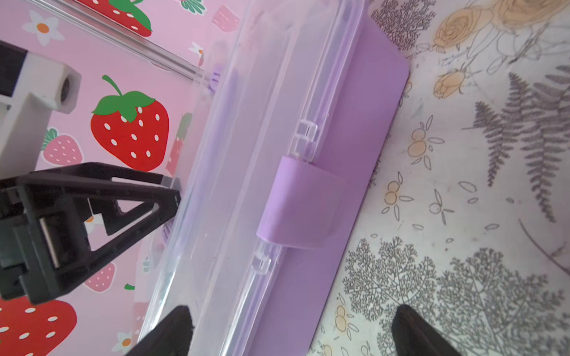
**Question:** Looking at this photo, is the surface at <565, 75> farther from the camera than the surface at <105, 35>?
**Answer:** No.

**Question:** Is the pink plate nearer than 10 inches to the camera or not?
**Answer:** I can't tell, because I don't see any pink plate.

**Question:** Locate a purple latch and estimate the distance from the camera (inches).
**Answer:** <299, 207>, 5.8 inches

